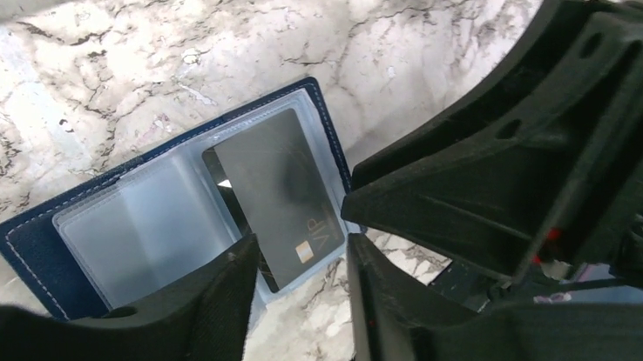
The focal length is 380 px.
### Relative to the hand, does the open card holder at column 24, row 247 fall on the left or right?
Left.

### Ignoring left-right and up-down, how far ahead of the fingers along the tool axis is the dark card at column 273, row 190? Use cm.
Roughly 4.5 cm.

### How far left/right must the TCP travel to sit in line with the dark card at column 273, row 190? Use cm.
Left by 1.7 cm.

